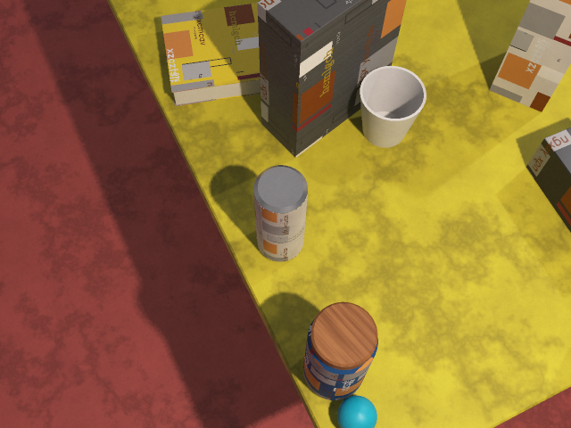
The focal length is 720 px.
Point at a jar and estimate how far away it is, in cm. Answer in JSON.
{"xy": [339, 350], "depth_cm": 61.9}
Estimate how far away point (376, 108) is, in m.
0.882
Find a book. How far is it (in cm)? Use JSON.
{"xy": [212, 53], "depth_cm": 89.2}
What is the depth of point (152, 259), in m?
1.592
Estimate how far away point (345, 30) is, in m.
0.714
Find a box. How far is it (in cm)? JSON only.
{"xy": [319, 61], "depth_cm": 72.4}
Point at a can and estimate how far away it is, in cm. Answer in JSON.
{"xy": [280, 212], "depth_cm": 68.8}
